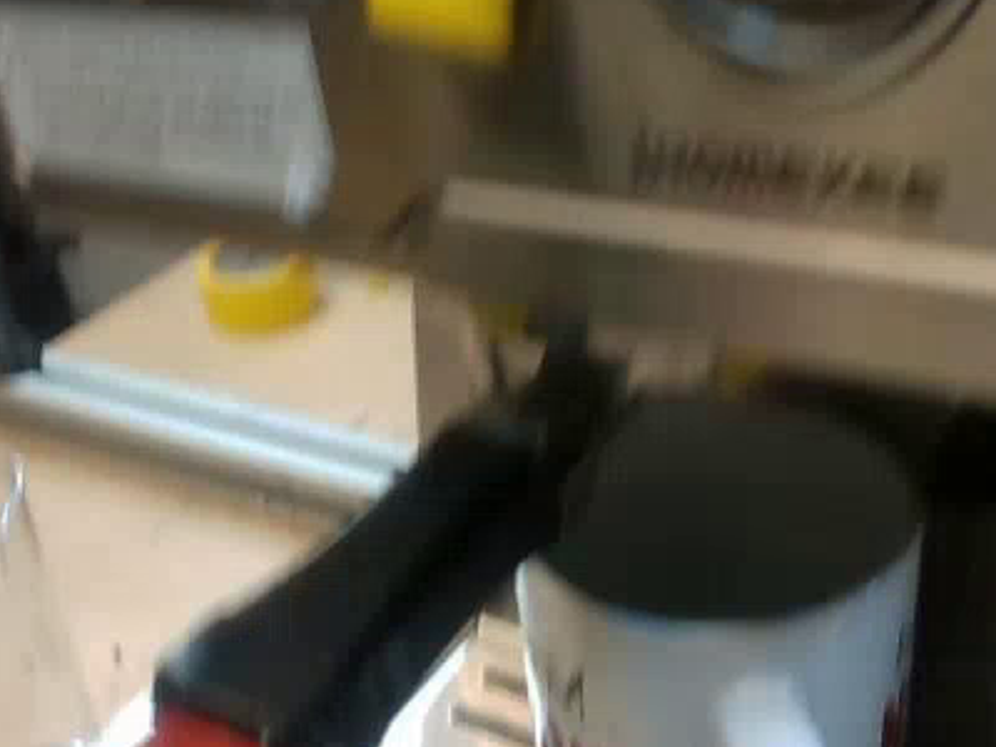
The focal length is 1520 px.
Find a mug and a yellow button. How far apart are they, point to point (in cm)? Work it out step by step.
Mug: pixel (718, 611), depth ~ 28.2 cm
Yellow button: pixel (454, 8), depth ~ 19.1 cm
Offset across the image ~ 9.1 cm
Depth offset = 28.2 - 19.1 = 9.1 cm
Straight-line distance = sqrt(offset across the image**2 + depth offset**2) = sqrt(9.1**2 + 9.1**2) = 12.9 cm
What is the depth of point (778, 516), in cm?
30.1
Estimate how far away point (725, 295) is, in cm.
19.9
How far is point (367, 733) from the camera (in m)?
0.22
